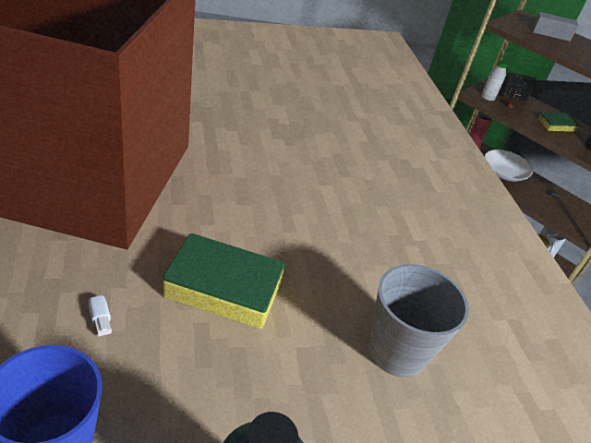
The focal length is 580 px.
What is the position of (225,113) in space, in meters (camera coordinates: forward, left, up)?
(0.821, 0.099, 0.153)

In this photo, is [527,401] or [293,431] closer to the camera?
[293,431]

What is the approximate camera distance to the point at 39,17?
66.5cm

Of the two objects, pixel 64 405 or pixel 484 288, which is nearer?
pixel 64 405

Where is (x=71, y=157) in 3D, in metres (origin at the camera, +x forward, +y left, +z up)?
(0.533, 0.208, 0.060)

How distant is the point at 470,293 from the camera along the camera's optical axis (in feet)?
2.086

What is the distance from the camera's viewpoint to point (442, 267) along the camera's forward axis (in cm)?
66.0

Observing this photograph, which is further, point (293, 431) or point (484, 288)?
point (484, 288)

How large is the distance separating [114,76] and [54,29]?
266 millimetres

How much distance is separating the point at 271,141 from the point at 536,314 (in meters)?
0.391

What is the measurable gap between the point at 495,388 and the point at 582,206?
63.14 inches

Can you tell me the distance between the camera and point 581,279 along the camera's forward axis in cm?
206.5

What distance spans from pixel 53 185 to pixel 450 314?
0.396 metres

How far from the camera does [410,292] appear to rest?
551 millimetres

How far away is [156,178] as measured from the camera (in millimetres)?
642

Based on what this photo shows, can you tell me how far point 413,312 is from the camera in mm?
563

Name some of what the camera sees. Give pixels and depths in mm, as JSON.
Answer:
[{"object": "cup", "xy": [418, 308], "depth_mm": 559}, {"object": "sponge", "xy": [223, 280], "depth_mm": 551}, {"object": "plug", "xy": [100, 315], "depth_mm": 520}]

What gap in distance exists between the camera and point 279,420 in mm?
348
